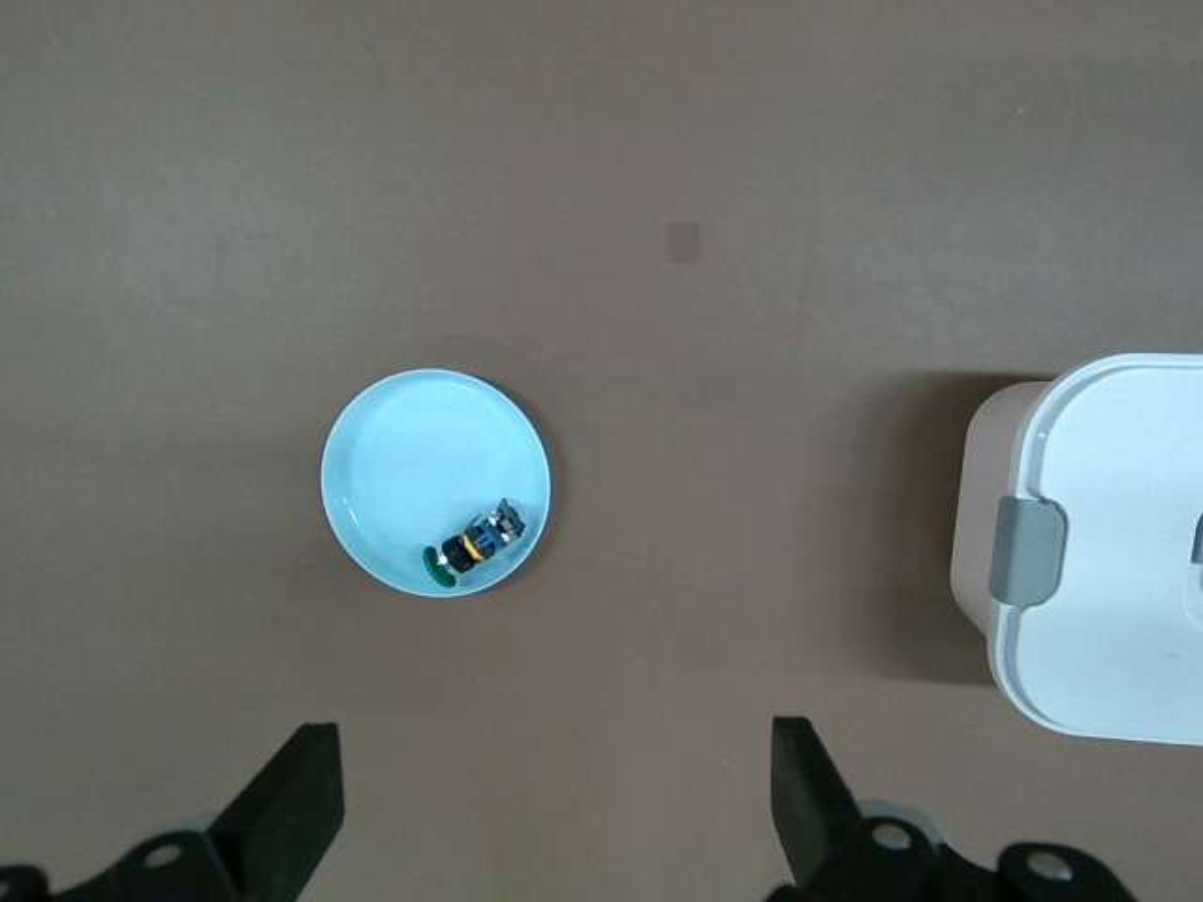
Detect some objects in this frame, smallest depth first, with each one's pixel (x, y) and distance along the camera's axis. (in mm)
white plastic container: [1078, 559]; 434 mm
small toy figure: [489, 534]; 578 mm
light blue plate: [414, 457]; 602 mm

